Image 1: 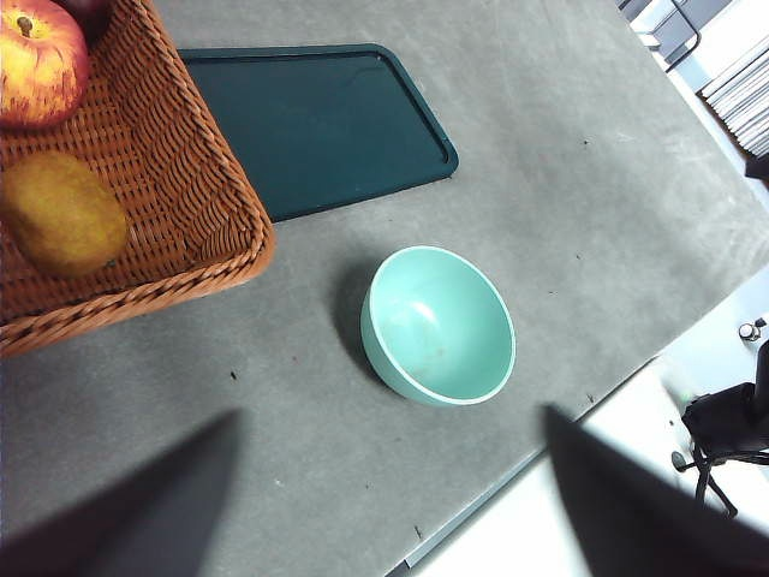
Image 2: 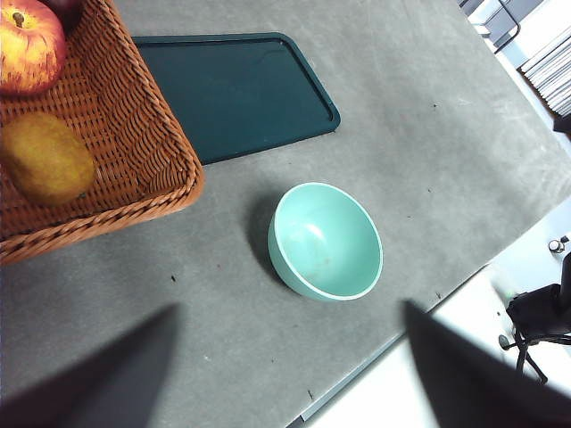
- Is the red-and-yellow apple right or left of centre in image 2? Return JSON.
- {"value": "left"}
